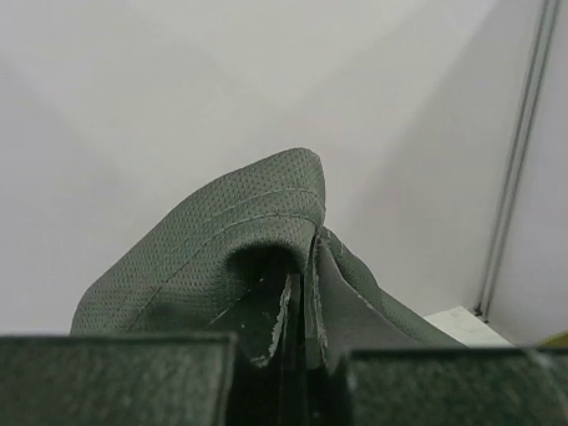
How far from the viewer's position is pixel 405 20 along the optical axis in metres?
0.82

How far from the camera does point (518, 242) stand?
3.553 ft

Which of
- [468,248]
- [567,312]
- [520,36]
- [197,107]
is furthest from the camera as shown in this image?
[468,248]

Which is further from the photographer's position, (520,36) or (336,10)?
(520,36)

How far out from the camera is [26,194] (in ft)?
2.27

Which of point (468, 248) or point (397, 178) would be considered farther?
point (468, 248)

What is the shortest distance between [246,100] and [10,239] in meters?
0.40

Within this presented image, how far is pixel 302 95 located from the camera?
2.623 feet

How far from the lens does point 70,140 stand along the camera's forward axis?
2.248 feet

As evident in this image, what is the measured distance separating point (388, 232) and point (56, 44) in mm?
674

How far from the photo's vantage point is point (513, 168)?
1.05 metres

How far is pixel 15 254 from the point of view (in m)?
0.72

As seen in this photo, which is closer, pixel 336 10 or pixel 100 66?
pixel 100 66

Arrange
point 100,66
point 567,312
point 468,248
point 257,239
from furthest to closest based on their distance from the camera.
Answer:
point 468,248
point 567,312
point 100,66
point 257,239

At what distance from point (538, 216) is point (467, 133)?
0.810 ft

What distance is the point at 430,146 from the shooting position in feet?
3.12

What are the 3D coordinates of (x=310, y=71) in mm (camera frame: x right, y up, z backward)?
(44, 232, -789)

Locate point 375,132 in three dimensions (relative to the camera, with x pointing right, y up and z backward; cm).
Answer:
(16.9, 14.8, -88.6)

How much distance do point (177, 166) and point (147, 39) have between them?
192mm

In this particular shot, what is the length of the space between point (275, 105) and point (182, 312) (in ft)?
2.26

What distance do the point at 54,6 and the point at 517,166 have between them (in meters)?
0.93

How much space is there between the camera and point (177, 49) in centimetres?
69.4

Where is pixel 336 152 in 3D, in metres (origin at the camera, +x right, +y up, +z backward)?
(0.095, 0.109, -0.870)
